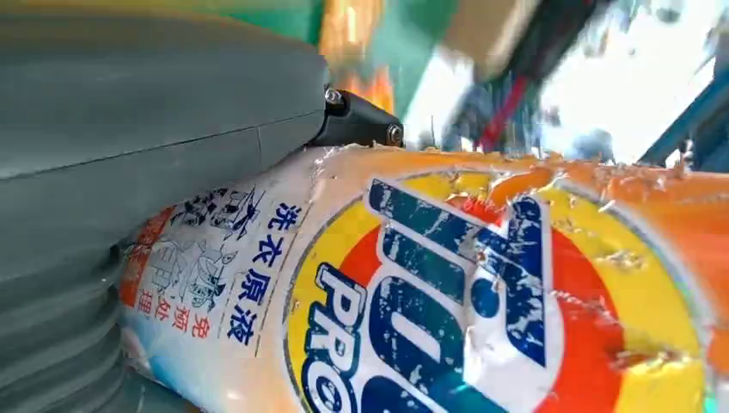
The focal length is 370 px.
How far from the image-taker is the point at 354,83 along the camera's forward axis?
0.550 meters
